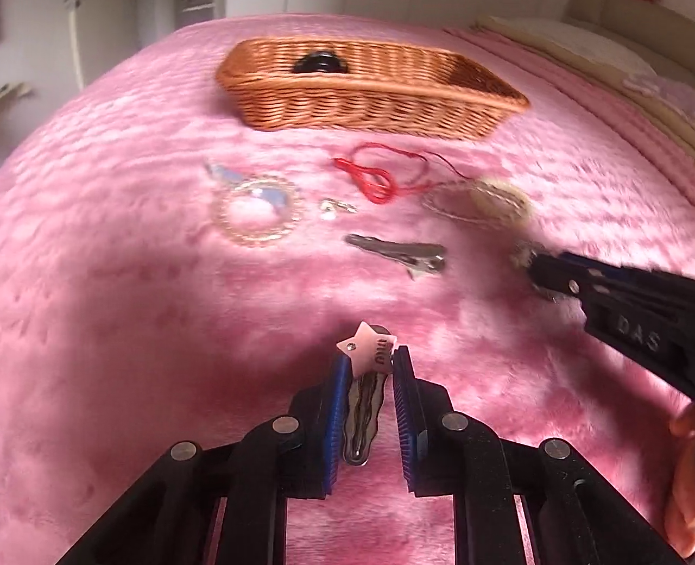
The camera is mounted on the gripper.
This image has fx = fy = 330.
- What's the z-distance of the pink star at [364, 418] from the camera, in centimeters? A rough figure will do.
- Approximately 11 cm.
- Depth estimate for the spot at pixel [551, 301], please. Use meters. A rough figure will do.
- Looks like 0.17 m.
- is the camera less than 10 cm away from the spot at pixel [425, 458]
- Yes
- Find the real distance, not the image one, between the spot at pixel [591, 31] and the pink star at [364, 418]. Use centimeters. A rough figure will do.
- 202 cm or so.
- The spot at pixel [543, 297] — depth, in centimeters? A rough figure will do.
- I'd say 17 cm.
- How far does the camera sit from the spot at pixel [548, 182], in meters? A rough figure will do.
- I'd estimate 0.27 m.
